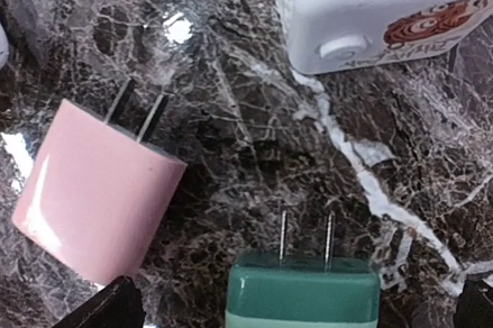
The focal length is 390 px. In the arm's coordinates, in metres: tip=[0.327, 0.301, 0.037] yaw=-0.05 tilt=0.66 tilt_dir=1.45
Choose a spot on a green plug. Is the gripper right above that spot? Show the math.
Green plug: at (301, 316)
Where the gripper would land: (300, 305)
Gap right in the picture ~ 0.000 m
Gap up in the picture ~ -0.001 m
Picture right, in the arm's axes = (cos(yaw), sin(yaw)) = (cos(-0.05), sin(-0.05)) = (0.999, -0.050)
Picture up, in the arm's axes = (-sin(yaw), cos(yaw)) = (0.050, 0.999)
Move = gap right * picture right + gap up * picture up = 0.000 * (0.999, -0.050) + (-0.001) * (0.050, 0.999) = (0.000, -0.001) m
Target = tip + move = (0.327, 0.301) + (0.000, -0.001) = (0.327, 0.300) m
Distance to move = sqrt(0.000**2 + (-0.001)**2) = 0.001 m
Lined up (within 0.02 m)? 0.001 < 0.02, so yes
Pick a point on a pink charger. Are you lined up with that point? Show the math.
Pink charger: at (99, 190)
Where the gripper would land: (300, 305)
Gap right in the picture ~ -0.055 m
Gap up in the picture ~ 0.030 m
Picture right, in the arm's axes = (cos(yaw), sin(yaw)) = (cos(-0.05), sin(-0.05)) = (0.999, -0.050)
Picture up, in the arm's axes = (-sin(yaw), cos(yaw)) = (0.050, 0.999)
Move = gap right * picture right + gap up * picture up = -0.055 * (0.999, -0.050) + 0.030 * (0.050, 0.999) = (-0.053, 0.033) m
Target = tip + move = (0.327, 0.301) + (-0.053, 0.033) = (0.274, 0.334) m
Distance to move = sqrt((-0.053)**2 + 0.033**2) = 0.062 m
Lined up (within 0.02 m)? 0.062 >= 0.02, so no
